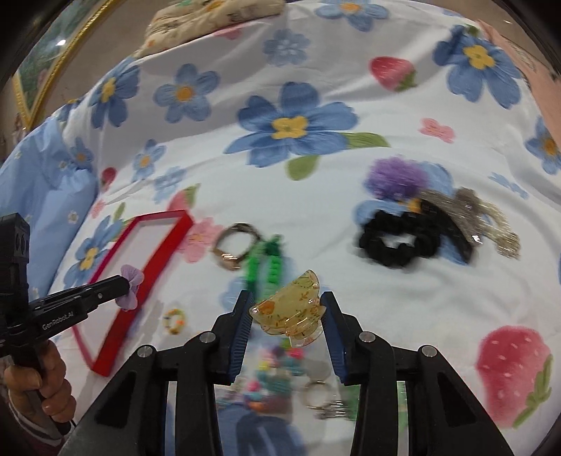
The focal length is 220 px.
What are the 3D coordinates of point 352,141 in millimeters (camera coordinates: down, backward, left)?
(-178, -344, -122)

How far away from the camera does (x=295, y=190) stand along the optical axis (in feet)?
0.966

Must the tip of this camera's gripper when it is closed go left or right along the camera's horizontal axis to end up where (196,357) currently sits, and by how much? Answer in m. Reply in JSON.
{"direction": "left", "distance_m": 0.031}

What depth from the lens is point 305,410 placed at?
4.90 inches

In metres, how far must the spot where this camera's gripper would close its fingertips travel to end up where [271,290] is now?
0.074

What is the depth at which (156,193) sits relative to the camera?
1.530 feet

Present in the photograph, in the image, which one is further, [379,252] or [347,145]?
[347,145]

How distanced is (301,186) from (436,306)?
228 mm

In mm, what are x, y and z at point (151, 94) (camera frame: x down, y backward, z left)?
(-391, -394, 355)

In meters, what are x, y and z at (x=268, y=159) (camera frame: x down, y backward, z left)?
(-0.147, -0.369, 0.030)

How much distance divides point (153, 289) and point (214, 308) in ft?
0.396

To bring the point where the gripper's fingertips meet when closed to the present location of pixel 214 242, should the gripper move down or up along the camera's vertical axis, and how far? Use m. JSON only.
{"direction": "up", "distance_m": 0.035}

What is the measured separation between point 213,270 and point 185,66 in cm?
51.2

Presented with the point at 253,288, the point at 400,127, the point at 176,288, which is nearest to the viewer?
the point at 253,288

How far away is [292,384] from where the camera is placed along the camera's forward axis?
0.460ft

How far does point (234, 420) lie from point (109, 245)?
0.480m

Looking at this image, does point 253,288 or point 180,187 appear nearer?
point 253,288

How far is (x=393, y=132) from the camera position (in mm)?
333

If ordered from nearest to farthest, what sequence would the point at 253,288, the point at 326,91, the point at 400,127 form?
1. the point at 253,288
2. the point at 400,127
3. the point at 326,91

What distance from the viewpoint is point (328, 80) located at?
0.386 m

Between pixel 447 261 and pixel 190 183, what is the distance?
450 millimetres

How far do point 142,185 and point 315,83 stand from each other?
1.687 feet

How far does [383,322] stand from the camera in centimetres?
15.5

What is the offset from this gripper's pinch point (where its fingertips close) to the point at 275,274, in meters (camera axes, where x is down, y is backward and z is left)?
(-0.004, -0.080, 0.010)

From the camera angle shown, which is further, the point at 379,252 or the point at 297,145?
the point at 297,145

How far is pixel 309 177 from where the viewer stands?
305 mm

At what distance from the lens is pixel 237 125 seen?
18.13 inches
